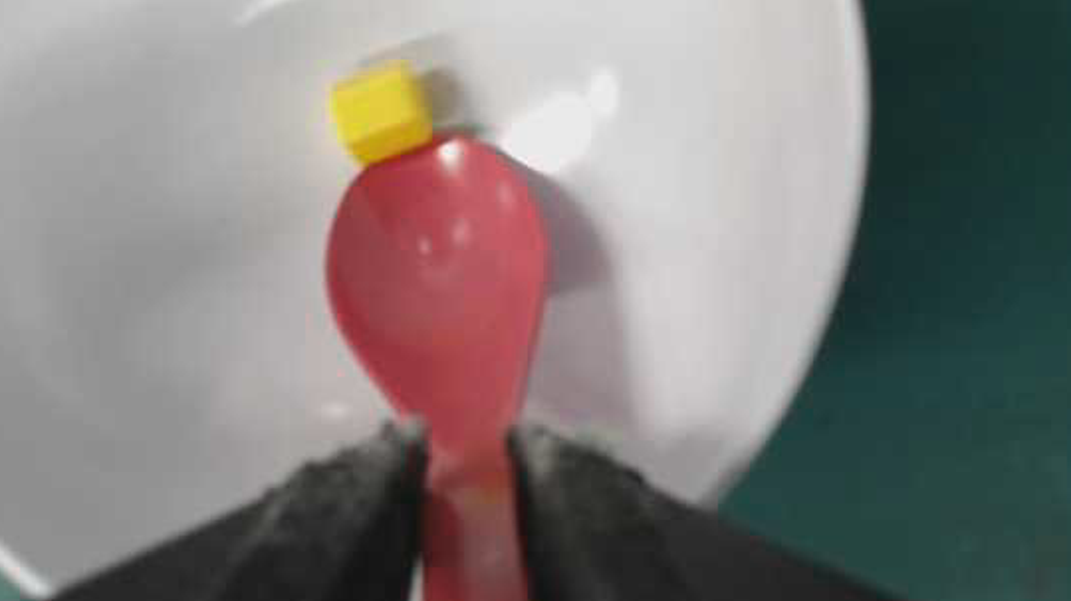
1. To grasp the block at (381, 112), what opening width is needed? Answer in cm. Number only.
1.6
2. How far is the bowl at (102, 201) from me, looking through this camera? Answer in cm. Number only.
22.5
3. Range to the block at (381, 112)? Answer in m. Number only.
0.220
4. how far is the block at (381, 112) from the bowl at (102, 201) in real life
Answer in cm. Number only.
5.2
